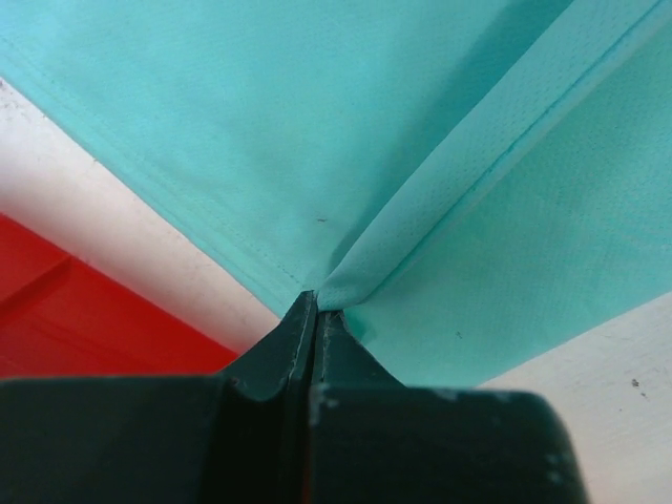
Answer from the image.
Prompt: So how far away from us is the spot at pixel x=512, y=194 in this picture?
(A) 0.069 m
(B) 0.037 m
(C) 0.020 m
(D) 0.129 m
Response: (D)

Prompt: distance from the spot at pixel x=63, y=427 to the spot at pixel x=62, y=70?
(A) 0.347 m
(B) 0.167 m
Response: (B)

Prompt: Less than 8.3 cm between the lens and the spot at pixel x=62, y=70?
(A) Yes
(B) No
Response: (B)

